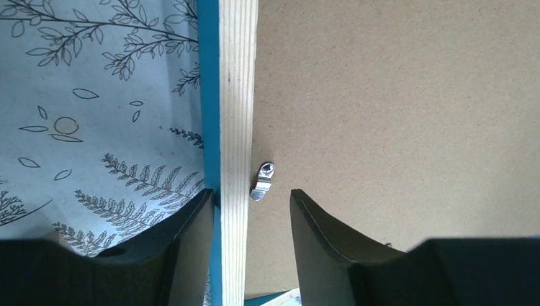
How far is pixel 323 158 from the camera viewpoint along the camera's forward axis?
19.3cm

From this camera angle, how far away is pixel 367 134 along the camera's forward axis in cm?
20.3

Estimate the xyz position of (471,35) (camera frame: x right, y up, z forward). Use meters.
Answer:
(0.131, 0.076, 0.204)

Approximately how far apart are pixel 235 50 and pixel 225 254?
0.363 ft

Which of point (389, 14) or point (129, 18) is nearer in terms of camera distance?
point (129, 18)

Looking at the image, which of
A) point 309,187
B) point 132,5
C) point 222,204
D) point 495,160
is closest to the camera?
point 132,5

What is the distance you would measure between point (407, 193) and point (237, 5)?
0.22 m

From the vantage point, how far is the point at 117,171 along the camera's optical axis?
129 millimetres

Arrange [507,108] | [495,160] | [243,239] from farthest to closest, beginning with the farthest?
[495,160], [507,108], [243,239]

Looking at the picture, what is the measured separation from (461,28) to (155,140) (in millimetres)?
195

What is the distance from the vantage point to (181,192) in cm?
15.3

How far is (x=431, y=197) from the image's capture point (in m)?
0.29

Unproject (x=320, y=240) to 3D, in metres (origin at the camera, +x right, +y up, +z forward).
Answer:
(0.013, -0.023, 0.083)

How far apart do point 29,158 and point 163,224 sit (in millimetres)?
60

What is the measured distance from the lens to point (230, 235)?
168 millimetres

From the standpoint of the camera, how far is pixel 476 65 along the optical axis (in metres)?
0.22

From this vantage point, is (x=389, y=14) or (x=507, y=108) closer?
(x=389, y=14)

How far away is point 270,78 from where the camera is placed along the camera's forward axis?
0.14 metres

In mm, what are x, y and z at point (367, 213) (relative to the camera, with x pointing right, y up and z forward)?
(79, -49, 254)

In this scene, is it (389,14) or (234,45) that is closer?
(234,45)

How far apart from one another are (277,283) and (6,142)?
0.682ft

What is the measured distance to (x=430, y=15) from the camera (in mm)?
176

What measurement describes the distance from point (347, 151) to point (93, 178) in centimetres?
14.5
